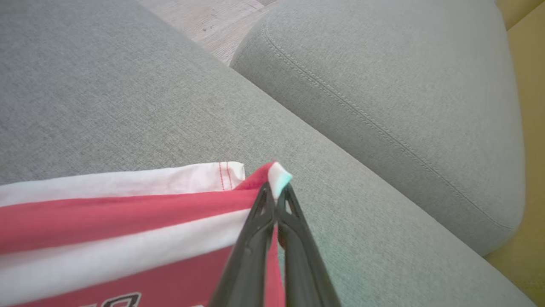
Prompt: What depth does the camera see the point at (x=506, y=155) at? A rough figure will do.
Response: 33 cm, roughly.

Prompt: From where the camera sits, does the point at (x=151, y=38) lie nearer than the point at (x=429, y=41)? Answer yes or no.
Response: Yes.

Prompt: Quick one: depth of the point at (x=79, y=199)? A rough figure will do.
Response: It's about 11 cm away.

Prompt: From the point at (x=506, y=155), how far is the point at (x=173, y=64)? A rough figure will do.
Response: Straight line: 50 cm.

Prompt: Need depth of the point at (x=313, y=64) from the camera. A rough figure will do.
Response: The point at (x=313, y=64) sits about 29 cm away.

